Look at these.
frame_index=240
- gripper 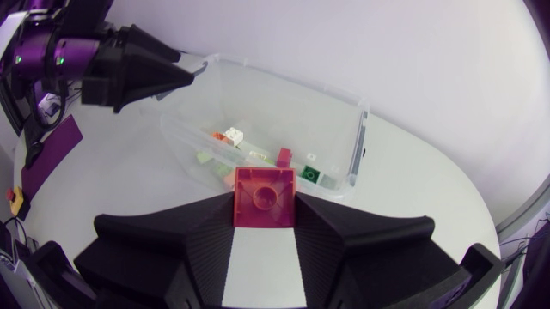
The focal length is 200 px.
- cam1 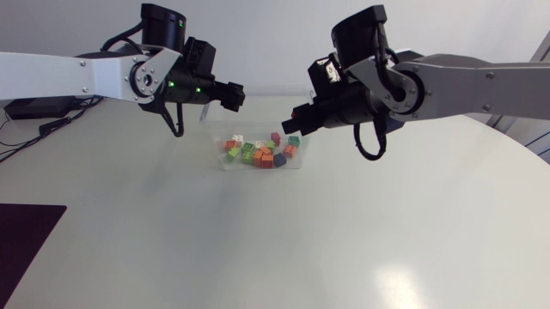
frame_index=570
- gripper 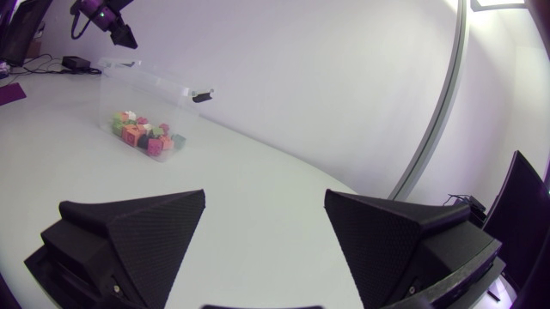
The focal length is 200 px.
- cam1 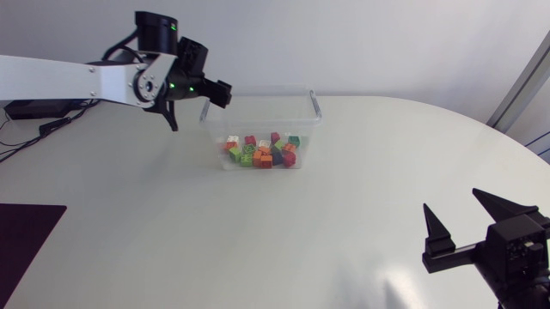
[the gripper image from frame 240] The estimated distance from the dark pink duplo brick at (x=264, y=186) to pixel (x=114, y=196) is 38.0cm.
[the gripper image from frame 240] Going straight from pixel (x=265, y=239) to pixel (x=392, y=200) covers 27.3cm.
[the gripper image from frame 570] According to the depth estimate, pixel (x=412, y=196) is 86.3cm from the camera.
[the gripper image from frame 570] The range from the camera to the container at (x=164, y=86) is 30.8cm.
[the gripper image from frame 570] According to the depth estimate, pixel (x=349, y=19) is 63.9cm from the camera.
